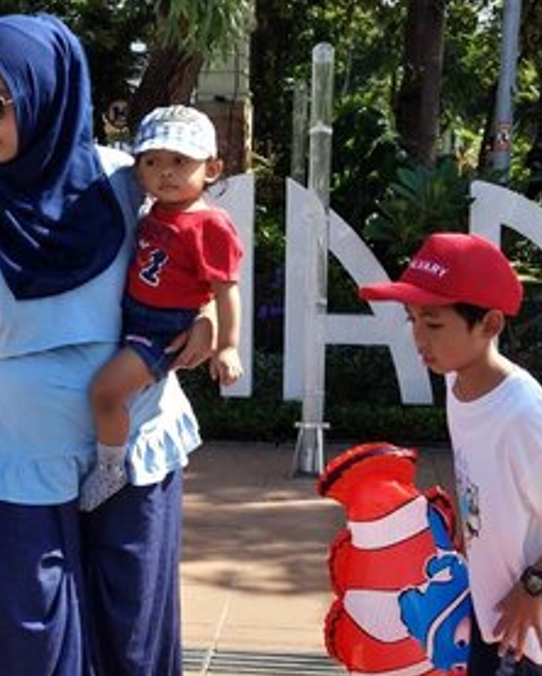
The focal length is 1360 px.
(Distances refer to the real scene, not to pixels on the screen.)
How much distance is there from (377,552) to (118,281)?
839mm

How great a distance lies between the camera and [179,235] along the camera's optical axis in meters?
2.98

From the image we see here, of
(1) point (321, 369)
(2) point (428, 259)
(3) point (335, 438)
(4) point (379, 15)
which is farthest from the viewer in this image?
(4) point (379, 15)

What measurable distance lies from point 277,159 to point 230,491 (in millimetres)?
10823

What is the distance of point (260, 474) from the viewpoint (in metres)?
7.86

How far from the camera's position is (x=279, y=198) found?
48.1 feet

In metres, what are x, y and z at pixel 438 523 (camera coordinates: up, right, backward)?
(-0.42, 0.38, -3.09)

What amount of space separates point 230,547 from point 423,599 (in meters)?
3.29

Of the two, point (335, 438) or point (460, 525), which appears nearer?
point (460, 525)

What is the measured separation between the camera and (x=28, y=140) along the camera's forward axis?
287 cm

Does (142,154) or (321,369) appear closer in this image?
(142,154)

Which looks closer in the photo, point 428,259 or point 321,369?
point 428,259

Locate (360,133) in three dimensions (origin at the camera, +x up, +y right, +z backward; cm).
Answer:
(185, 80, -1235)

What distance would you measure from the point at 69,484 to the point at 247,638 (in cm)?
217

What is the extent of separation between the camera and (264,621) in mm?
5214

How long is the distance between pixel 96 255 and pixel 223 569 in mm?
3176

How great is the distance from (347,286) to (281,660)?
17.8 feet

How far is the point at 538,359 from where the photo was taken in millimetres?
9486

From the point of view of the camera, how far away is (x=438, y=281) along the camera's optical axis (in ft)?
9.16

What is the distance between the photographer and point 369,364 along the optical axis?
9.41m

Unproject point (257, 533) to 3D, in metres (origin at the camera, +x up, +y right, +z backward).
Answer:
(-0.94, -0.07, -6.52)

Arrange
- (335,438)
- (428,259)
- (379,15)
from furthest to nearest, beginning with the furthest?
(379,15), (335,438), (428,259)

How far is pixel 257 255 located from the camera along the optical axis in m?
10.4
